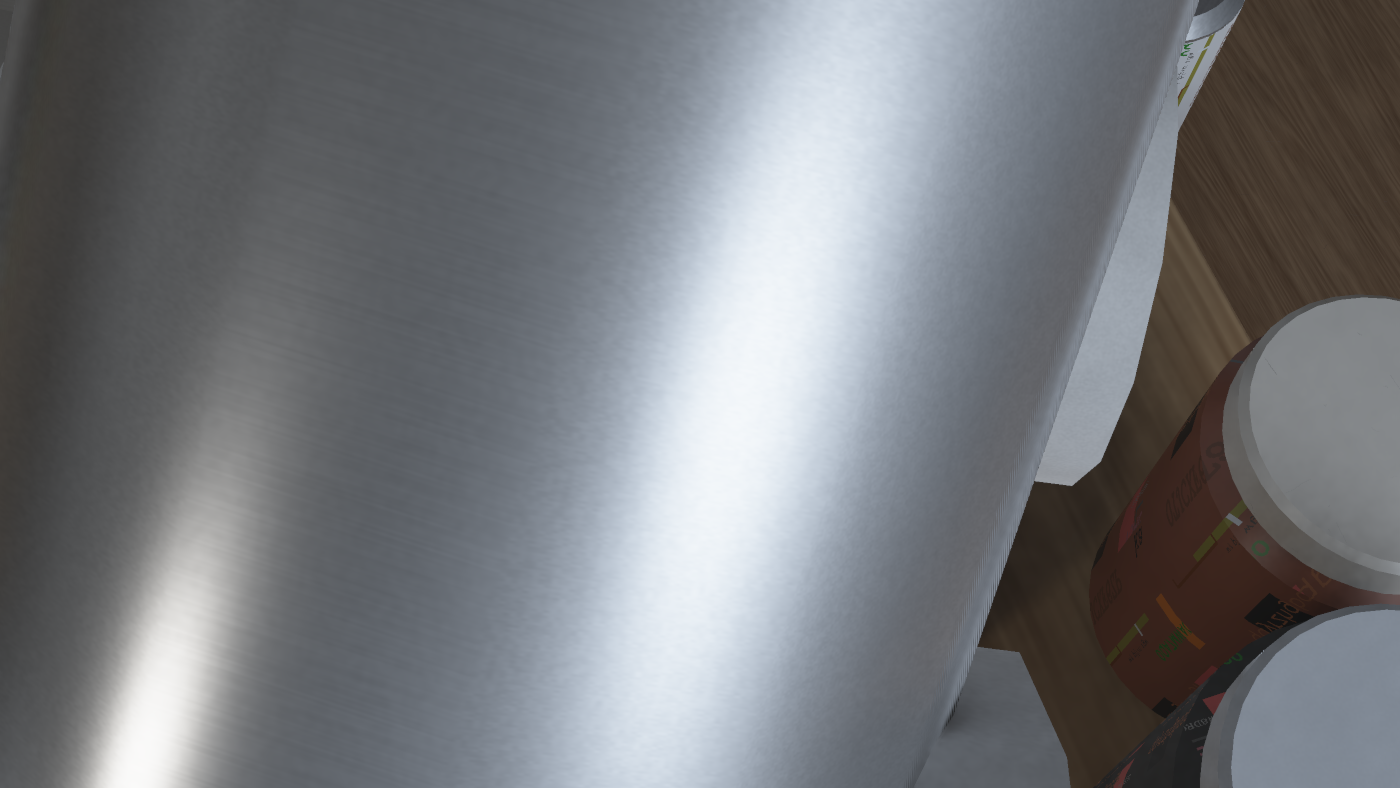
**Between pixel <651, 353> and pixel <1326, 288>, which is at greater depth?**
pixel <1326, 288>

**What depth does the camera see pixel <774, 424> at? A rough figure will do. Don't use digits.**
four inches

**Which lies at the greater depth: pixel <911, 705> or pixel <1177, 699>?**
pixel <1177, 699>

**Can you tell how far pixel <1266, 367> is from the camera? A rough figure will do. Don't use digits.**
sixteen inches

**Let me check the distance from pixel <1326, 288> to pixel <1266, 367>. A rough figure will do. Don't use digits.**
forty-four inches

